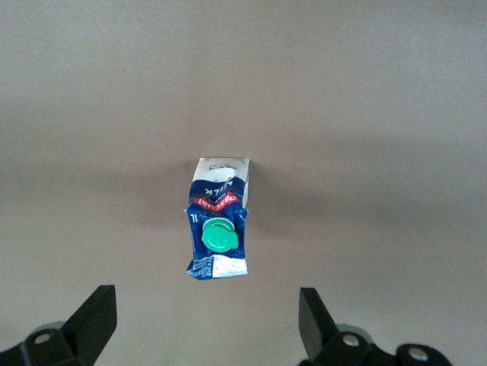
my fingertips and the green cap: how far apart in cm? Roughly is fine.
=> 13 centimetres.
